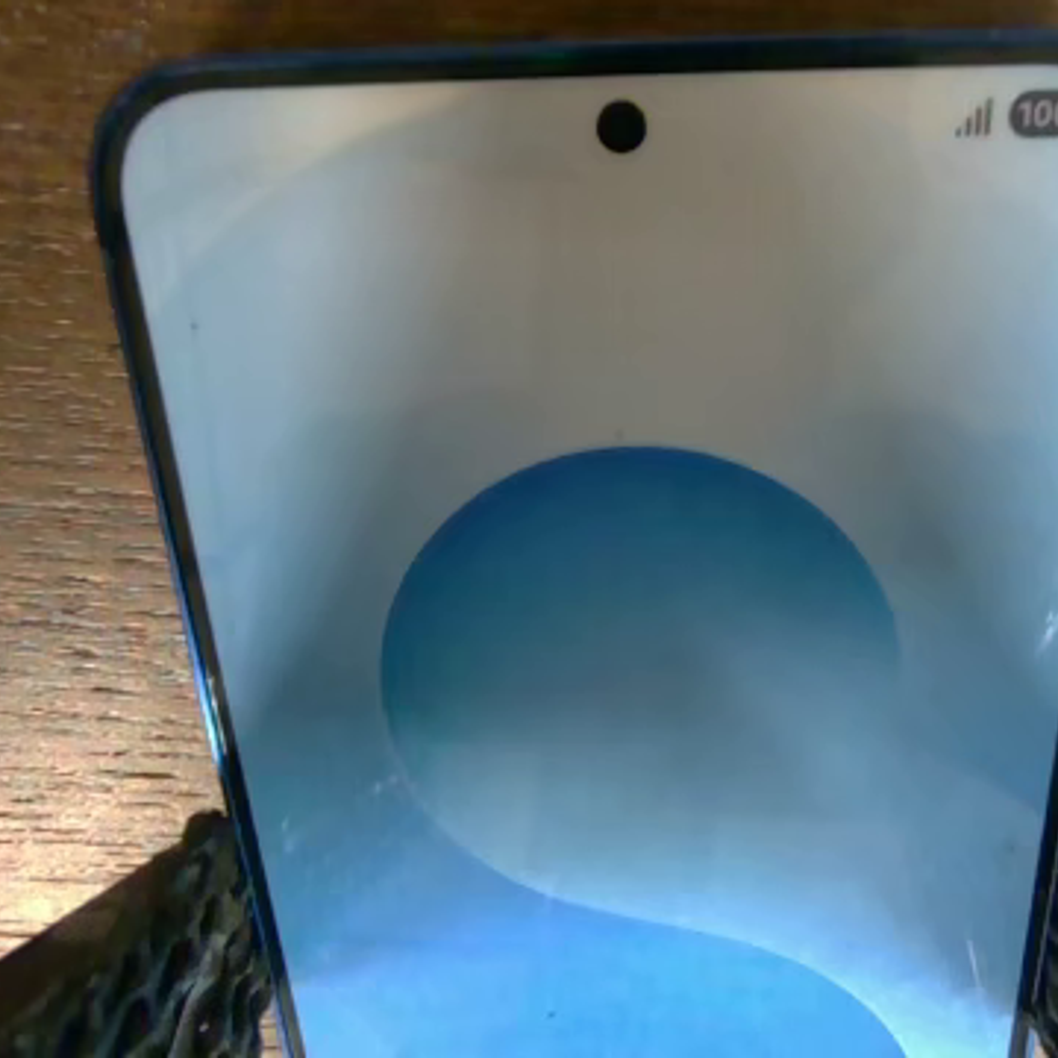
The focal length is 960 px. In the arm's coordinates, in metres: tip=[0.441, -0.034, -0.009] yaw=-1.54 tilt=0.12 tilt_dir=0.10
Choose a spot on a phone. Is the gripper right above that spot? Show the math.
Phone: pixel (636, 333)
Spot straight below the gripper: (651, 868)
Error right in the image ≈ -0.001 m
Error up in the image ≈ 0.054 m
Image right, in the arm's axes = (cos(yaw), sin(yaw)) = (cos(-1.54), sin(-1.54)) = (0.031, -1.000)
Image up, in the arm's axes = (-sin(yaw), cos(yaw)) = (1.000, 0.031)
Move = error right × image right + error up × image up = -0.001 × (0.031, -1.000) + 0.054 × (1.000, 0.031) = (0.054, 0.003) m
New position = tip + move = (0.441, -0.034) + (0.054, 0.003) = (0.495, -0.031) m
Length of the move = √(0.054² + 0.003²) = 0.054 m
Lined up (within 0.02 m)? 0.054 ≥ 0.02, so no
